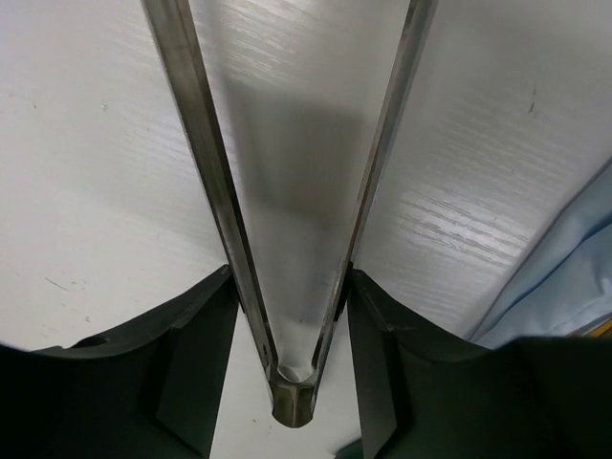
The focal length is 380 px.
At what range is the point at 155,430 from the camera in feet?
0.239

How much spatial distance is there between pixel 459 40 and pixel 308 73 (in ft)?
0.138

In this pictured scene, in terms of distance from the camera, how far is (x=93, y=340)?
0.075 meters

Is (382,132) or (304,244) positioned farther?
(304,244)

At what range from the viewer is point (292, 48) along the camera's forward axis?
0.106 metres

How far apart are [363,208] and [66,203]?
0.115 metres

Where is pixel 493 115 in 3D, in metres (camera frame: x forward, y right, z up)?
(0.110, 0.056, 0.035)

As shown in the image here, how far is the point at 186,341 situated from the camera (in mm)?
88

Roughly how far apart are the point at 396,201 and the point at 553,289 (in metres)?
0.065

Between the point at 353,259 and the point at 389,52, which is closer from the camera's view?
the point at 389,52

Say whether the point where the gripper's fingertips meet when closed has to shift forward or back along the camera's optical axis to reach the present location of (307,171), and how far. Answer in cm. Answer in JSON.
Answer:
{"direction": "back", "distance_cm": 2.2}

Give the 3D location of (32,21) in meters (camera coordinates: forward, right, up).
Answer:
(0.109, -0.080, 0.062)

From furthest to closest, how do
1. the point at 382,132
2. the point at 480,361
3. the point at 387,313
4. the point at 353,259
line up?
the point at 353,259, the point at 382,132, the point at 387,313, the point at 480,361

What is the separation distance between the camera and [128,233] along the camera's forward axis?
0.152 metres

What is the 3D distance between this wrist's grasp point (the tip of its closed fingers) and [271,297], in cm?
2.1

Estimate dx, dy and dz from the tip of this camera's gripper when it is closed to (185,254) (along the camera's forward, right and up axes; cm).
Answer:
(0.6, -4.4, 0.8)

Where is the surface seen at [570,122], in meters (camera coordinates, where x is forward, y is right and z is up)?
(0.109, 0.078, 0.032)

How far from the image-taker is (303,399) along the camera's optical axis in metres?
0.184

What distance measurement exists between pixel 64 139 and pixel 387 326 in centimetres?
12.5

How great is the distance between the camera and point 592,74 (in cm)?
10.1

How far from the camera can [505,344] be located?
38 millimetres

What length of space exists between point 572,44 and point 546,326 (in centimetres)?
9.9

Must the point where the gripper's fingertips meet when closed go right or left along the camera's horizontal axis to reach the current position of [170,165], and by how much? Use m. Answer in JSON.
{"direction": "left", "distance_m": 0.042}

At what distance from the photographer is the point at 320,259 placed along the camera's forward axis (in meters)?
0.149

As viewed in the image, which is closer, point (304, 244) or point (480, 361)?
point (480, 361)

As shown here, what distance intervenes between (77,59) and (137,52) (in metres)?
0.020

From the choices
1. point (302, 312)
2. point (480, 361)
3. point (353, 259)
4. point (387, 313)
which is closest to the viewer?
point (480, 361)
